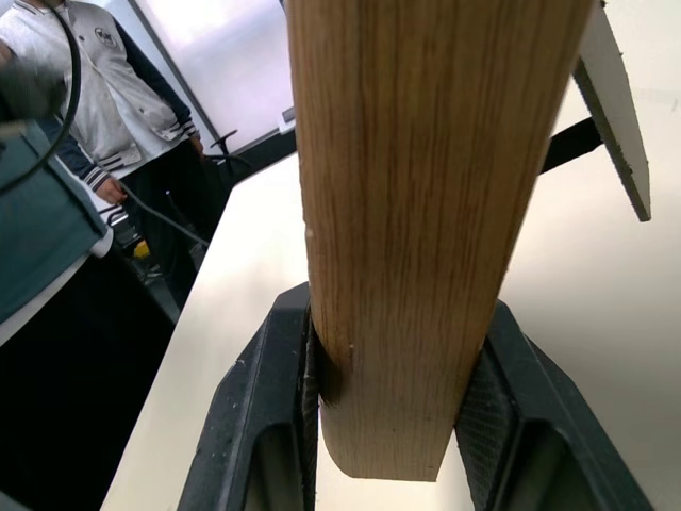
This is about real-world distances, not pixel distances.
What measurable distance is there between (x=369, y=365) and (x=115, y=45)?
4.711 feet

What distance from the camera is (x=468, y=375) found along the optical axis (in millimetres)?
68

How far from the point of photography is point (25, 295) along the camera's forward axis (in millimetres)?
461

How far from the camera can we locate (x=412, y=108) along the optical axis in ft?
0.16

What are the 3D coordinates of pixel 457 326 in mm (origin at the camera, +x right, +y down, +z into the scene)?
(18, 11, 62)

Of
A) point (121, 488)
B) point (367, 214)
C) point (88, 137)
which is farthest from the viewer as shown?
point (88, 137)

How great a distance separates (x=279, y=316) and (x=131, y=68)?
142.1 cm

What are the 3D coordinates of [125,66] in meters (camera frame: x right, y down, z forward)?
(-0.620, -0.551, 1.205)

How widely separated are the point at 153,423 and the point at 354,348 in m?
0.25

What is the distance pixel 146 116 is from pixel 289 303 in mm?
1355

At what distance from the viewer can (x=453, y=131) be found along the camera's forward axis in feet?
0.17

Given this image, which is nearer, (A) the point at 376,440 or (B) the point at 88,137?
(A) the point at 376,440

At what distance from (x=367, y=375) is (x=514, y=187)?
0.124ft

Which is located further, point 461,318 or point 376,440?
point 376,440

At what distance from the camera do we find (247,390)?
0.06m

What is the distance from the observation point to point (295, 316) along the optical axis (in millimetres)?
71

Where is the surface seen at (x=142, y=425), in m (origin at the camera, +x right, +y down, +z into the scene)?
(-0.126, 0.110, 0.266)

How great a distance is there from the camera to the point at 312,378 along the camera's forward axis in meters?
0.07

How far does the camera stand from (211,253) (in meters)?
0.47

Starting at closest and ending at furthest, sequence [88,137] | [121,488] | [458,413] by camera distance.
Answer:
[458,413] → [121,488] → [88,137]

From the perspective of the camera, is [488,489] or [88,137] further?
[88,137]

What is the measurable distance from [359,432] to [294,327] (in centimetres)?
3.1

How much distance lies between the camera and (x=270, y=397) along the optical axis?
0.06 metres
